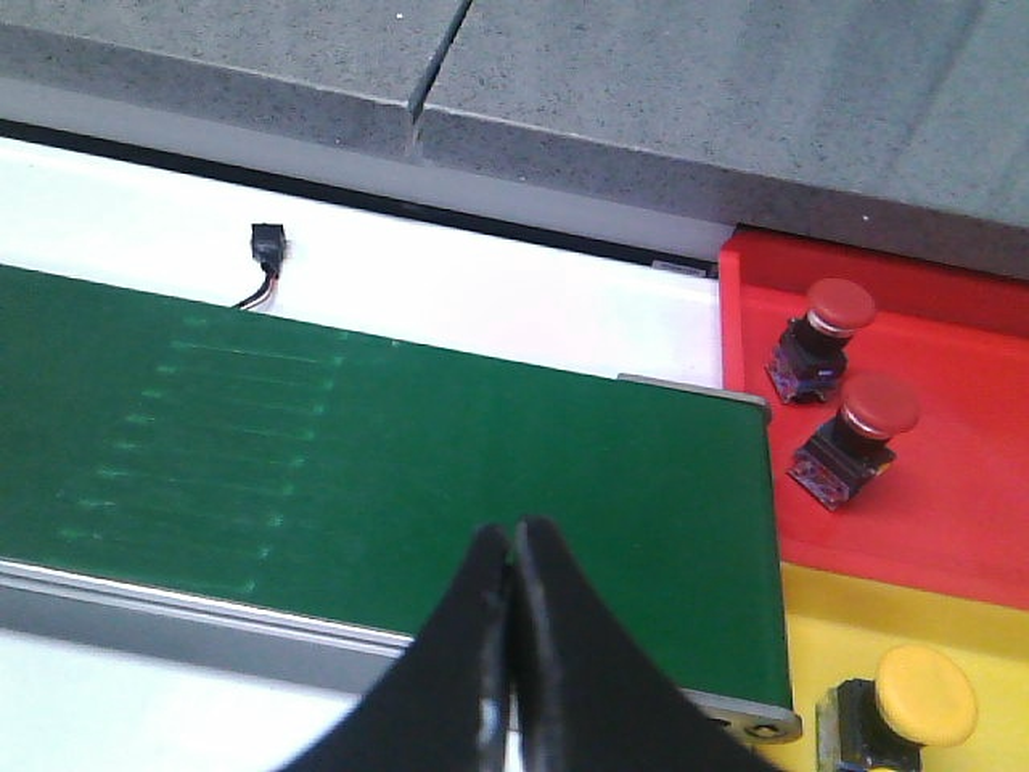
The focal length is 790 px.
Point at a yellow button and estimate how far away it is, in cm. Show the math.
Pixel: (923, 692)
Edges: (877, 695), (973, 695)
Size in the image = 973 − 877 = 96 px
True size ≈ 3.6 cm
Distance from the camera = focal length × true size / size in the image = 790 × 3.6 / 96 = 29.6 cm
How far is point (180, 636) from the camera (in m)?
0.324
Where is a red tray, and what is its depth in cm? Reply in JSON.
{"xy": [941, 523], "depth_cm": 43.7}
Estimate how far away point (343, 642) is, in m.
0.304
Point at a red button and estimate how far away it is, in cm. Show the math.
Pixel: (880, 402)
Edges: (843, 406), (918, 406)
Size in the image = 918 − 843 = 75 px
True size ≈ 3.6 cm
Distance from the camera = focal length × true size / size in the image = 790 × 3.6 / 75 = 37.9 cm
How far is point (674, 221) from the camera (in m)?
0.534
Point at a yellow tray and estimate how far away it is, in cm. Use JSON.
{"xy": [844, 620], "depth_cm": 39.1}
